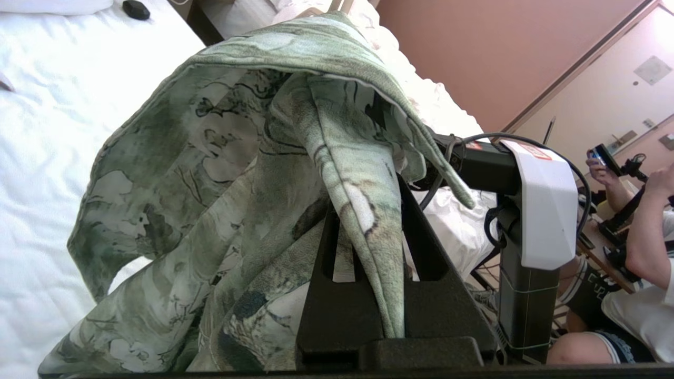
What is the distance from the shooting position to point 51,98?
0.59 meters

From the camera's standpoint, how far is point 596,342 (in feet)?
4.01

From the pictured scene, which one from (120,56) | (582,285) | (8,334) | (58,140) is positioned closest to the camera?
(8,334)

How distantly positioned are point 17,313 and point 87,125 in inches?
13.33

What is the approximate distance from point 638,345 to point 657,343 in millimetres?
64

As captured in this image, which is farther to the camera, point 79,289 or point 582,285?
point 582,285

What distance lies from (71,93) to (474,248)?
46.90 inches

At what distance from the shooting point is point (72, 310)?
415mm

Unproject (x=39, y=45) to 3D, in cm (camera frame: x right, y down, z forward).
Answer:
(-58.1, -28.8, 65.3)

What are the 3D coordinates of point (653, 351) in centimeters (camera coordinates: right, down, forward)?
(111.3, 55.8, 121.5)

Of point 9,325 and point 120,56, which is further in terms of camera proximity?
point 120,56

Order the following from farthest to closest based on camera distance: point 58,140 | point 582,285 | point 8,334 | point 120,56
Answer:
1. point 582,285
2. point 120,56
3. point 58,140
4. point 8,334

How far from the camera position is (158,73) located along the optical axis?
0.78 meters

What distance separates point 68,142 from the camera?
55.6cm

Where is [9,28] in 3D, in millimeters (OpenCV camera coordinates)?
(-625, -313, 641)

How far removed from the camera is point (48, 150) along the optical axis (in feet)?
1.74

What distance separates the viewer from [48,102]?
1.913ft

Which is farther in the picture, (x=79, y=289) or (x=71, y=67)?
(x=71, y=67)

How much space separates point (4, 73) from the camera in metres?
0.58

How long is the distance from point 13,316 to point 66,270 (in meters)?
0.07

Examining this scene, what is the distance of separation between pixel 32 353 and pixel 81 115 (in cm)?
41.1

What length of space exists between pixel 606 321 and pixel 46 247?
6.171ft

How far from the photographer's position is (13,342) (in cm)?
36.8
